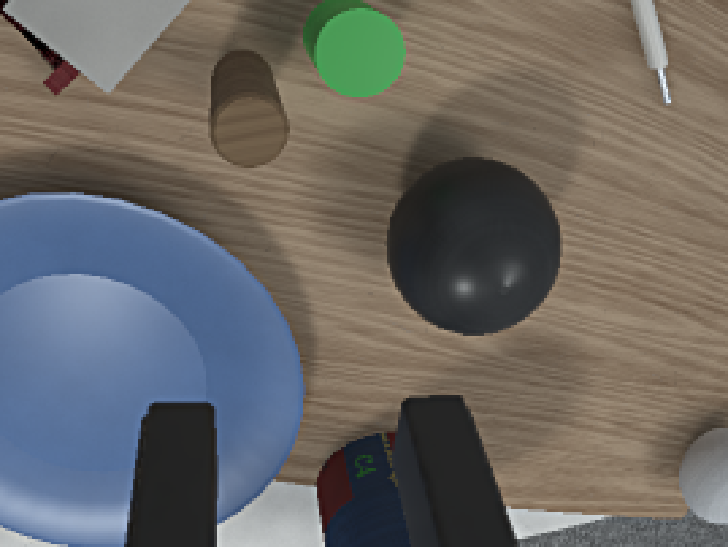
1. Let me know whether the cylinder near (247, 112) is farther from the camera than 8 centimeters. Yes or no?
yes
2. Check: the ball near (474, 245) nearer than 40 centimeters to camera? Yes or no?
yes
3. Find the depth of the surface at (293, 307). Tell me briefly.
Close to 30.8 centimeters.
4. Range to the surface at (420, 339)? Answer in a sentence.
It's about 32.9 centimeters away.
5. How far is the plate near (74, 361) from where the picture was taken? Tell me briefly.
Estimated at 29.7 centimeters.
